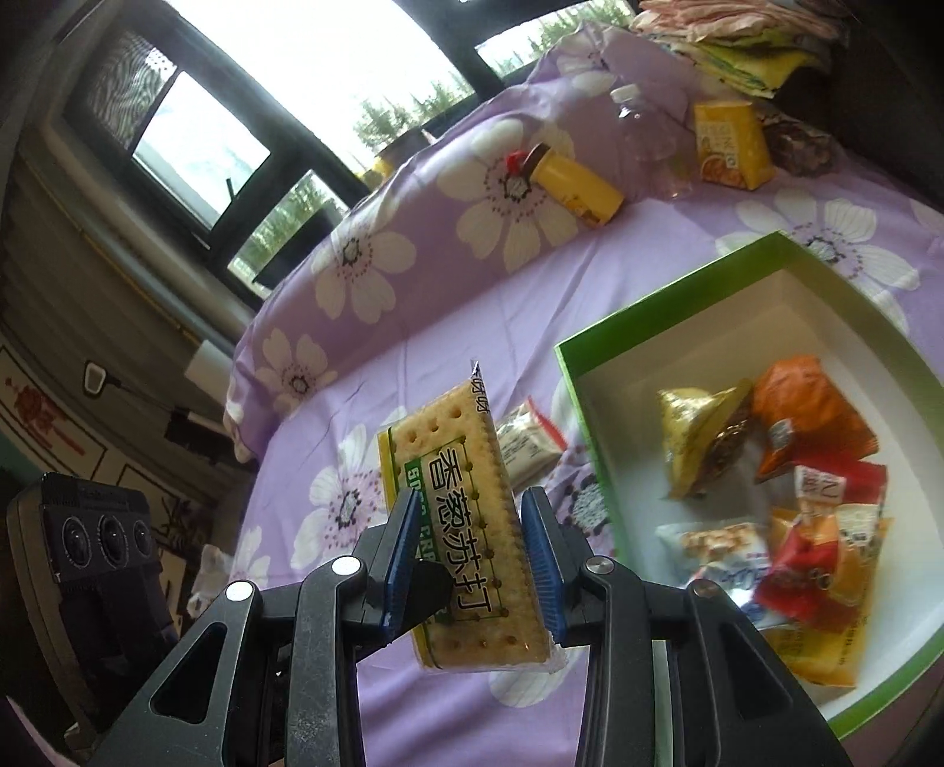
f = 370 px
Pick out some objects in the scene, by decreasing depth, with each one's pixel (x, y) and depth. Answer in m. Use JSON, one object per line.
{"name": "yellow bottle", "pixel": [583, 192], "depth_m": 0.406}
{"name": "clear plastic bottle", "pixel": [649, 133], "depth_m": 0.330}
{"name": "gold snack packet", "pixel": [705, 433], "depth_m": 0.166}

